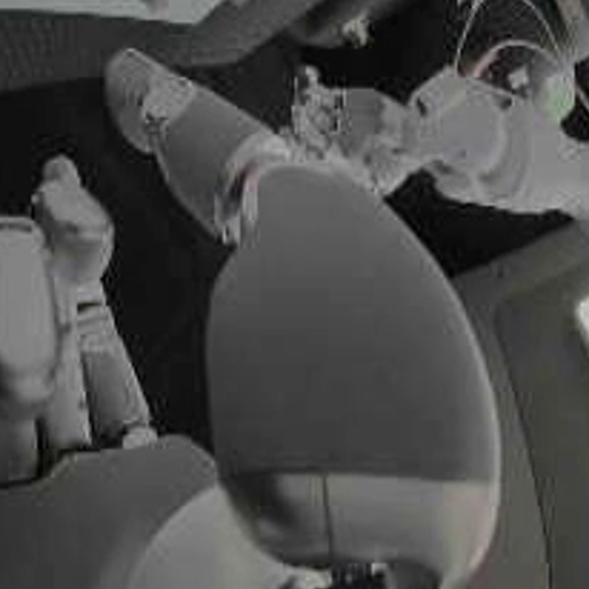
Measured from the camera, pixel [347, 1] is 126.7 cm away.
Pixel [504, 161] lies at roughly 51.4 cm from the camera.
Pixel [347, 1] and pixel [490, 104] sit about 101.5 cm from each other.
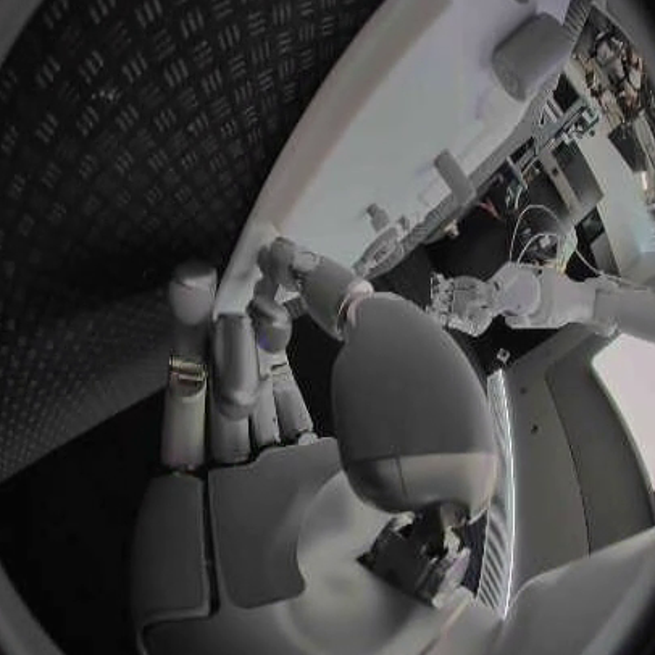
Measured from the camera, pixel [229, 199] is 8.5 cm away.
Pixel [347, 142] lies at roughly 7.3 cm from the camera.
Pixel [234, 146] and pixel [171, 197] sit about 2.9 cm from each other.
